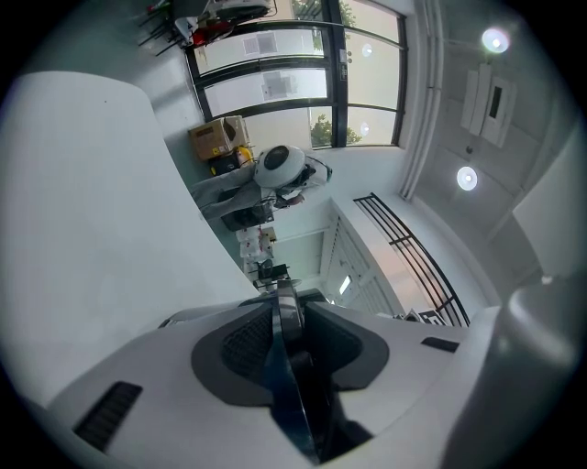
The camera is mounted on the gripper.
Find the depth of the spot at pixel (291, 132). Round it. Don't use digits.

eight feet

What's the z-distance of the spot at pixel (355, 158) from the camera? Round it. Don't use digits.

nine feet

Is the camera closer to the spot at pixel (230, 261) than to the spot at pixel (340, 169)? Write 1 for yes and 0 for no.

1

